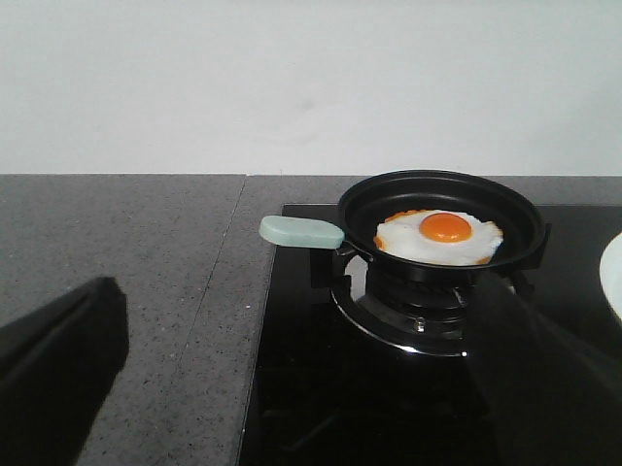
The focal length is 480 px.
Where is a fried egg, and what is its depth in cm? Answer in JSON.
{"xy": [431, 237], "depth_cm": 39.2}
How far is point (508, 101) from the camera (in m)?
0.632
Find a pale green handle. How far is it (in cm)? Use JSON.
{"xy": [293, 232], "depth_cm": 32.4}
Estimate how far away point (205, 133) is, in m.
0.666
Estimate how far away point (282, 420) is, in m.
0.323
